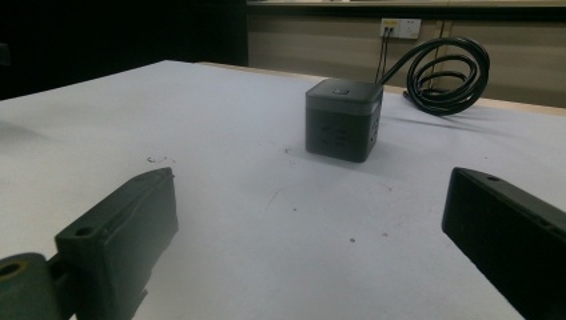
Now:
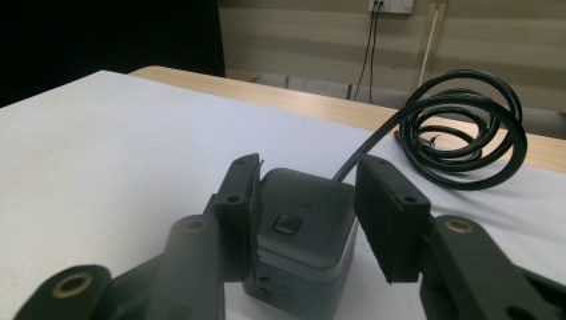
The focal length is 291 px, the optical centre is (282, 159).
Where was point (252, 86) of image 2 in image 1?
[288, 73]
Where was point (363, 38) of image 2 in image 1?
[374, 59]
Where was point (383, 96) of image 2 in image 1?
hidden
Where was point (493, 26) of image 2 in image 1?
[490, 50]
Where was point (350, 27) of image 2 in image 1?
[362, 50]
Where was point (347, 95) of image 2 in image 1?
hidden
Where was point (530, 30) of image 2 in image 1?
[523, 54]
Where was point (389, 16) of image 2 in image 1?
[398, 41]
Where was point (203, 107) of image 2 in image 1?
[255, 79]
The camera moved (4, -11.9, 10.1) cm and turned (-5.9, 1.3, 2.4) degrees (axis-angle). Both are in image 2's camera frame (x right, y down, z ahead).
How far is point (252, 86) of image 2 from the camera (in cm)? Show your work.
Same point in image 1: (288, 73)
Lens distortion: small
With the camera's turn undone = (288, 73) rotated by (5.9, -1.3, -2.4) degrees = (277, 39)
Disparity in y = 39 - 86 = -47 px
Pixels from centre = 39 - 159 = -120 px
Depth = (focal length * move down - pixels from centre * move ahead) / disparity = (291 * (-11.9) - (-120) * 10.1) / (-47) = (-3462.9 - (-1212)) / (-47) = -2250.9 / (-47) = 47.9 cm
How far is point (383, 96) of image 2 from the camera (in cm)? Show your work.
Same point in image 1: hidden, so can't triangulate
Estimated depth ≈ 142.1 cm
